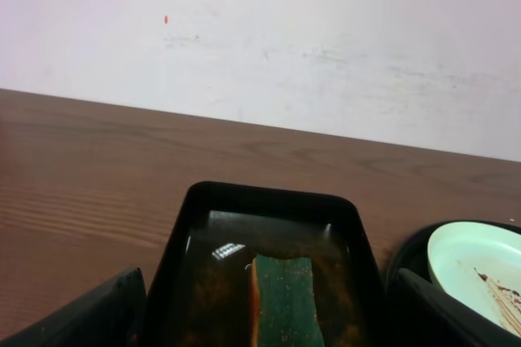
fingers to the back mint plate at (507,280) how far
Use a full sentence.

Measured at the fingertips, my distance to the back mint plate at (507,280) is 14 inches.

